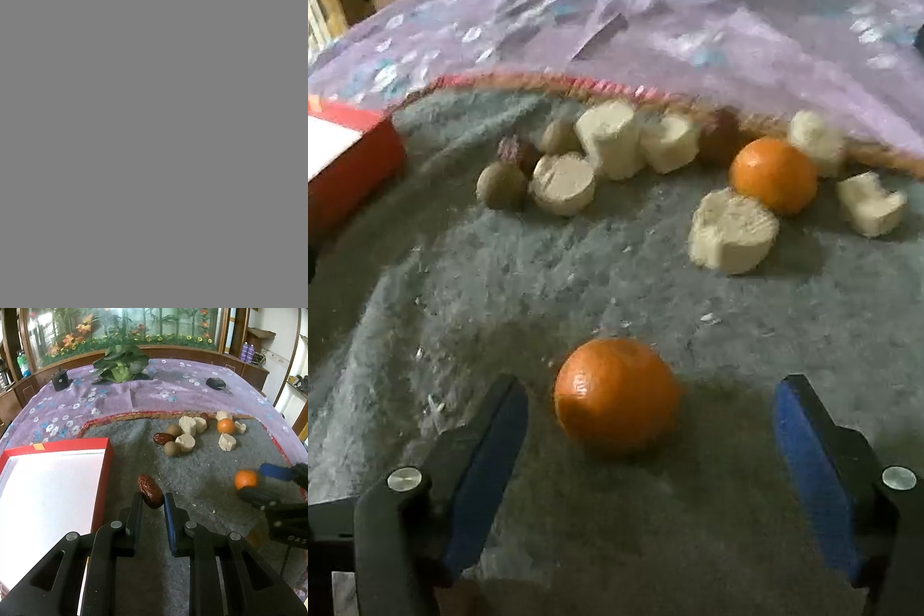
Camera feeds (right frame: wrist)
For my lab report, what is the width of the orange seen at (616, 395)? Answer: Roughly 1.3 inches
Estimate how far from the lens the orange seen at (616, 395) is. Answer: Roughly 4.6 inches
